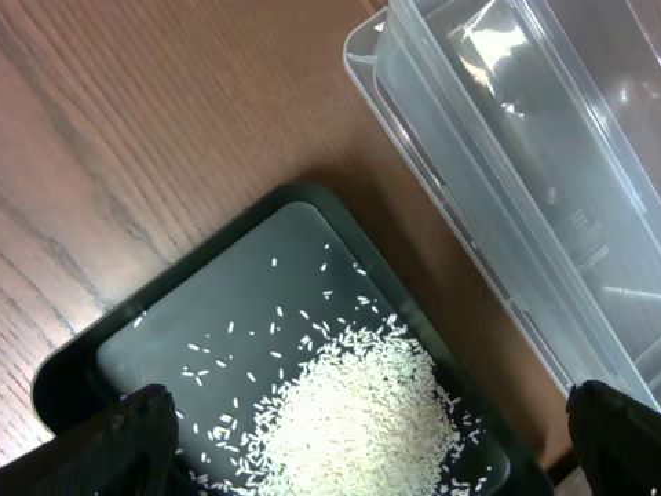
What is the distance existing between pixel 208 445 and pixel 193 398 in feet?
0.103

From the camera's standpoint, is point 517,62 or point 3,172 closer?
point 3,172

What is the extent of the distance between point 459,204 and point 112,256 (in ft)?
0.705

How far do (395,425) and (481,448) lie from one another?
67 mm

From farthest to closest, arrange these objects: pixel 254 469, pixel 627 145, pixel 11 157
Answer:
pixel 627 145
pixel 254 469
pixel 11 157

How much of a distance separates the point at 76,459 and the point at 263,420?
0.230m

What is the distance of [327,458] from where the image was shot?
291 mm

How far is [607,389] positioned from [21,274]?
0.964 ft

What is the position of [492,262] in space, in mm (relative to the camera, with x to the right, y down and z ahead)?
(110, 10, 296)

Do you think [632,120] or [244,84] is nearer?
[244,84]

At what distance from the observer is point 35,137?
0.264 m

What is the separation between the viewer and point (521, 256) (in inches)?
11.07

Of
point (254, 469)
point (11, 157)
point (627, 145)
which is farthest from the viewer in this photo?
point (627, 145)

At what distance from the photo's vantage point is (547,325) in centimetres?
29.7

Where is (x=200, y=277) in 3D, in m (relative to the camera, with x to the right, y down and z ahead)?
(-0.077, 0.018, 0.276)

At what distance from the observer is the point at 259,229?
27.8 centimetres

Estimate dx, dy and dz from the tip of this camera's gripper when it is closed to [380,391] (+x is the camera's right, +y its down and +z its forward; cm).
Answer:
(2.6, 6.1, 19.8)

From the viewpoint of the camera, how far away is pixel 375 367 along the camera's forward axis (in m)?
0.292

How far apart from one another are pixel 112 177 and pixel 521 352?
0.287m

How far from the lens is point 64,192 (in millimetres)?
267

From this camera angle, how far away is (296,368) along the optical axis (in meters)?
0.285

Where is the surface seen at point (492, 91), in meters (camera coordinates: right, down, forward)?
(0.108, -0.105, 0.291)

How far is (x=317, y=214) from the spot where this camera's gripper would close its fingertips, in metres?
0.195

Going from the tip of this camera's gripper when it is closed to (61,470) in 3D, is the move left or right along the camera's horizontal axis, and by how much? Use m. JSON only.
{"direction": "left", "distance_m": 0.045}

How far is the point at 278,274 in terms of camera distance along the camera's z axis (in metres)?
0.281

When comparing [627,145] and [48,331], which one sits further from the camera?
[627,145]

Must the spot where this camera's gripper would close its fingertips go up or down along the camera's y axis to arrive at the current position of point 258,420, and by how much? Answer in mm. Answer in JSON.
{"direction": "down", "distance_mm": 74}
